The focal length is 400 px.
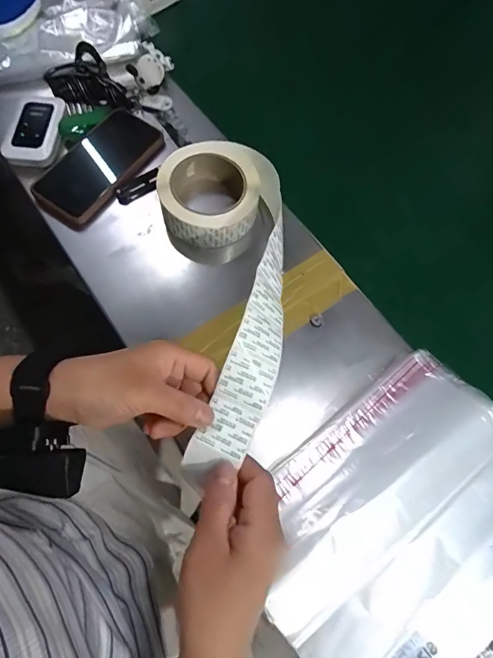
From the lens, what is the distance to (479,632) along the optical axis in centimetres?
33.2

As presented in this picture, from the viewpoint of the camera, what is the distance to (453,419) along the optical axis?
1.258 feet

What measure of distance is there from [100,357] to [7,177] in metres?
1.700

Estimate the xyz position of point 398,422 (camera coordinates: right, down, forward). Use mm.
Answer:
(140, 86, 382)

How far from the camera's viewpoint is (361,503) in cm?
35.1

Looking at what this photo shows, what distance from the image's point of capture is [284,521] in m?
0.336

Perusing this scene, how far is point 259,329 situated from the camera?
30.8cm

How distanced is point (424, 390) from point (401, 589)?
172mm

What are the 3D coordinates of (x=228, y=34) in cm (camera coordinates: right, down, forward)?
(-4.0, -64.2, 86.5)

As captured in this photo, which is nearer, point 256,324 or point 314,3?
point 256,324

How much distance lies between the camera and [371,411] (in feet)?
1.270

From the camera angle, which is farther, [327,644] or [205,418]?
[327,644]

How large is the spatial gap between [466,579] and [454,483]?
0.074 metres

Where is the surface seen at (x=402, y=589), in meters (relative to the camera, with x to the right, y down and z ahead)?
(0.128, 0.215, 0.341)

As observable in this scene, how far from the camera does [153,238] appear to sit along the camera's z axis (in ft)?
1.482

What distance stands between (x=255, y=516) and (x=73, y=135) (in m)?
0.477

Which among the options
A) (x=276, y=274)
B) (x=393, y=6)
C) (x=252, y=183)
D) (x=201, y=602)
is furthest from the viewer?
(x=393, y=6)

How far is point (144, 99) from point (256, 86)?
0.526 m

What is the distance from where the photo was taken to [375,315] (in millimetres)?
433

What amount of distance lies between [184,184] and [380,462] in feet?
1.196

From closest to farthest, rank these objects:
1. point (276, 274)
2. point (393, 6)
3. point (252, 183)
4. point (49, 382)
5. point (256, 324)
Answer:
point (49, 382), point (256, 324), point (276, 274), point (252, 183), point (393, 6)

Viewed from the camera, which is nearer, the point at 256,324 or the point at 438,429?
the point at 256,324

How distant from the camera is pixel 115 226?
456mm
